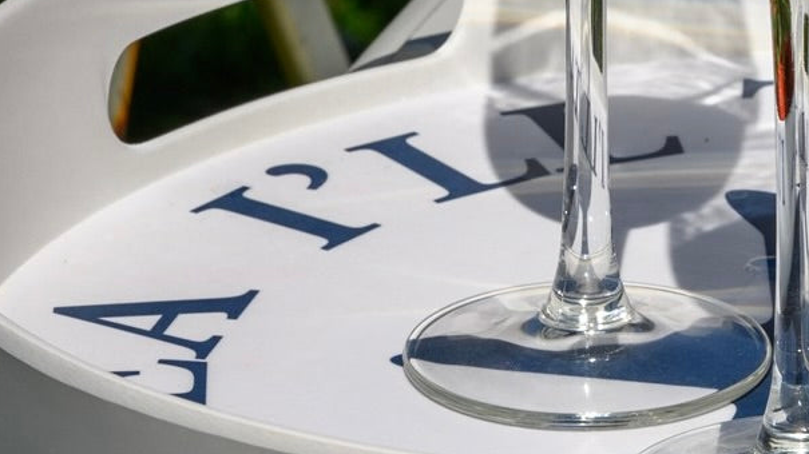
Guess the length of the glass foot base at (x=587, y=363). Measured end to end, the glass foot base at (x=587, y=363) is approximately 67 millimeters.
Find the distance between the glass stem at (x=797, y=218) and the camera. The glass stem at (x=797, y=218) lies at roughly 738 millimeters from the camera.
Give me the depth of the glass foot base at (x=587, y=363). The distance from the camera to the glass foot base at (x=587, y=363) is 791 millimeters.
